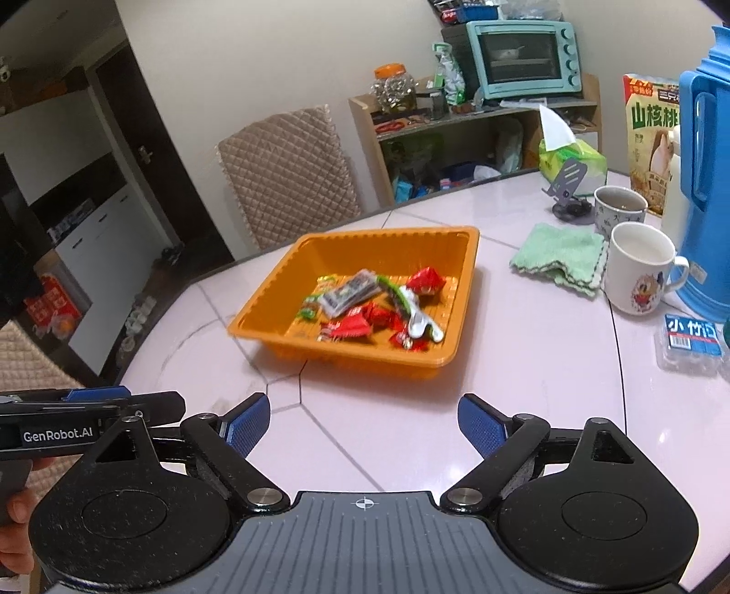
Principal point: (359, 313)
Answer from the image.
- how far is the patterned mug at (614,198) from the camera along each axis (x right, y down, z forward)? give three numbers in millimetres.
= (382, -179, 396)
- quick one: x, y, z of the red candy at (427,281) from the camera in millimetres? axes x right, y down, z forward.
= (75, -41, 404)
